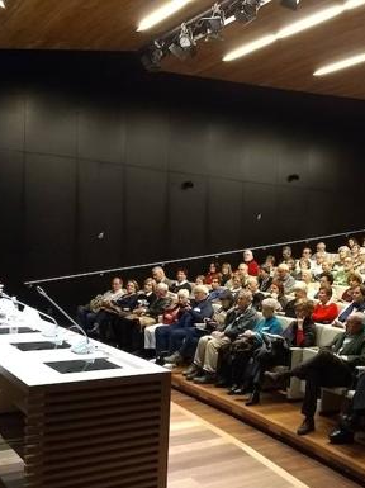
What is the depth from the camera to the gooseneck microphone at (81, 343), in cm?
311.3
